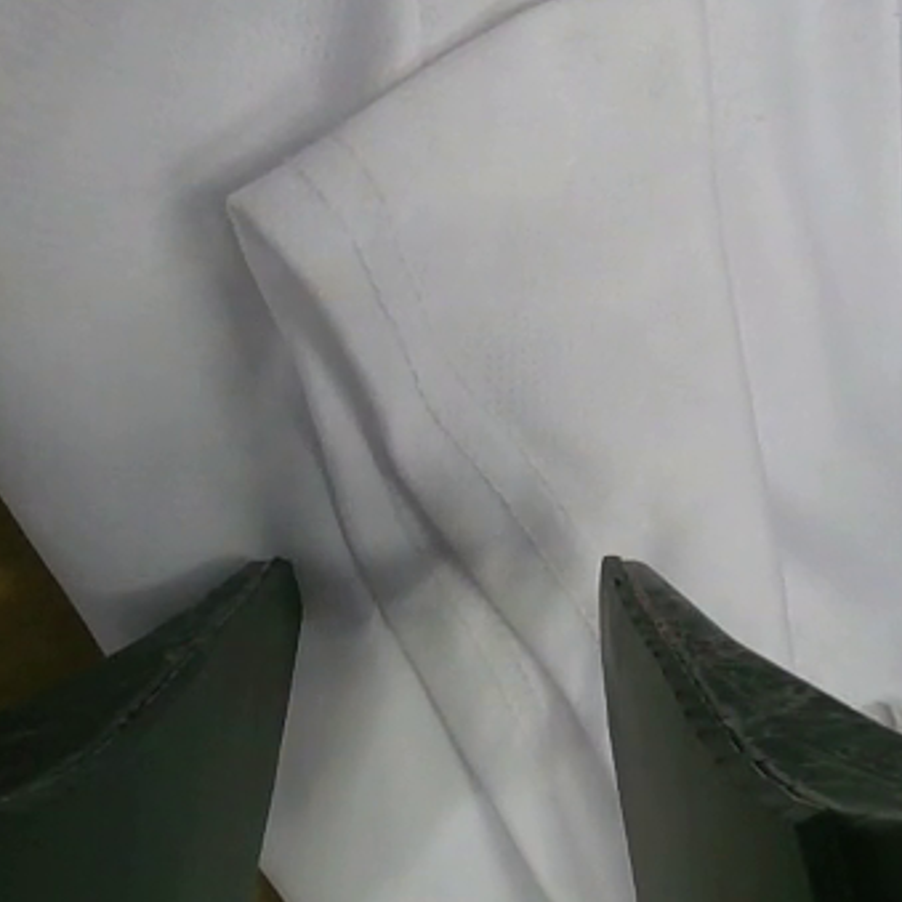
Fingertips to the white cloth at <440, 256>: how far, in centimeters?
Answer:
4.5
